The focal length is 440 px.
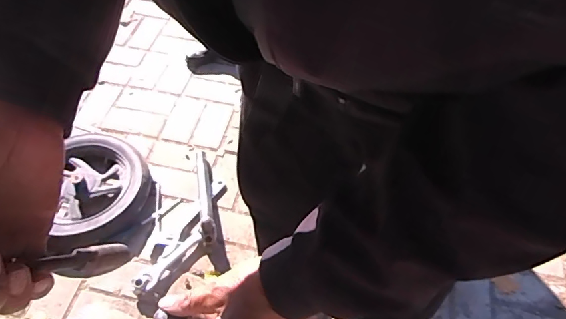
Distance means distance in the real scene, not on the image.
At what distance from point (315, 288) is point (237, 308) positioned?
0.225 feet

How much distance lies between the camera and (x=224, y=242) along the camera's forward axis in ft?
3.87

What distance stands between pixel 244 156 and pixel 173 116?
81.4cm

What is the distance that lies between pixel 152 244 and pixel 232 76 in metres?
0.72

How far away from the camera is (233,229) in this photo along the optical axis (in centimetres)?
120.2

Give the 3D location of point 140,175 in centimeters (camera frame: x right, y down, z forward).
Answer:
(-40.2, 4.6, 122.9)

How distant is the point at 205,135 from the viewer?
4.658 ft

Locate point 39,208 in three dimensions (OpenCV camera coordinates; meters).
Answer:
(-0.153, 0.031, 0.272)

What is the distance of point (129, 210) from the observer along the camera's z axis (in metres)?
1.17

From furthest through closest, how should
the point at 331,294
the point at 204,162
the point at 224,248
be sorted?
the point at 204,162, the point at 224,248, the point at 331,294

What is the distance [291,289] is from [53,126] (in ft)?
0.63

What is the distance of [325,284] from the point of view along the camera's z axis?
0.30 meters

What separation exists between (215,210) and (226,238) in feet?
0.28

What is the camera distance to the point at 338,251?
0.30 m

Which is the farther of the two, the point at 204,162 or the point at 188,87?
the point at 188,87

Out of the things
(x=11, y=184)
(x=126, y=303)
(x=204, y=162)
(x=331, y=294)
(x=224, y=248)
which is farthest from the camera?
(x=204, y=162)

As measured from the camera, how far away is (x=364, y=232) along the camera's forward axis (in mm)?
288

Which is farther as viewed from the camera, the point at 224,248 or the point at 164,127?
the point at 164,127

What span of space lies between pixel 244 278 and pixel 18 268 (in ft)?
0.52

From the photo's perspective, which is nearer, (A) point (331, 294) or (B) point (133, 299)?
(A) point (331, 294)

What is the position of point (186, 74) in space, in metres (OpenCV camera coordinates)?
(-0.352, -0.306, 1.601)

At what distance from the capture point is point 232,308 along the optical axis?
0.34 metres

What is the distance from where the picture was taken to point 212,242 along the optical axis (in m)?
1.11
